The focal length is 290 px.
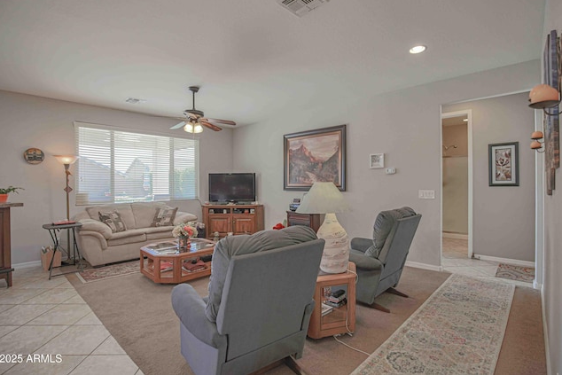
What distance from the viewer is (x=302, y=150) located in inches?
227

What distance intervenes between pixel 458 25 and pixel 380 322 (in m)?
2.85

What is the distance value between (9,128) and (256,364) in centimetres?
530

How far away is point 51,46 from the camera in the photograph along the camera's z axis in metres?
3.02

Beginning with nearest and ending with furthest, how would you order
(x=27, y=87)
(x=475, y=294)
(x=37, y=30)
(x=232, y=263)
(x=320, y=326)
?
(x=232, y=263) → (x=320, y=326) → (x=37, y=30) → (x=475, y=294) → (x=27, y=87)

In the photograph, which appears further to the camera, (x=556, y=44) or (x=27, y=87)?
(x=27, y=87)

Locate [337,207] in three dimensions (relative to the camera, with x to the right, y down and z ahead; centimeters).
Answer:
(48, 17, 241)

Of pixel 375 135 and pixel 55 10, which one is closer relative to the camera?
pixel 55 10

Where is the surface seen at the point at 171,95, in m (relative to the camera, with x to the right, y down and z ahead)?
(-1.80, -1.52, 4.69)

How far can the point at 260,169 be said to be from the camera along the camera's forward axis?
22.2 feet

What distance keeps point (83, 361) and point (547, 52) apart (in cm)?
381

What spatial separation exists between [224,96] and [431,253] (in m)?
4.09

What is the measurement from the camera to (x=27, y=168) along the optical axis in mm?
4623

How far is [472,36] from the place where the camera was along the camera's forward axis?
287 cm

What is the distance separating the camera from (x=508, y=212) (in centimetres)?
467

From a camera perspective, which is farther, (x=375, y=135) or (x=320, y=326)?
(x=375, y=135)

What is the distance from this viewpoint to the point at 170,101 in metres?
5.05

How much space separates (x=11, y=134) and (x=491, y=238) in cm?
797

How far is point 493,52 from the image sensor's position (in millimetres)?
3221

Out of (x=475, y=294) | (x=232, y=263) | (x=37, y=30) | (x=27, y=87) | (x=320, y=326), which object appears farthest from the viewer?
(x=27, y=87)

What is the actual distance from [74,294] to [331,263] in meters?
3.04

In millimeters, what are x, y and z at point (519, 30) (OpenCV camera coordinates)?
(2322, -1524, 2756)

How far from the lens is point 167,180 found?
20.6ft
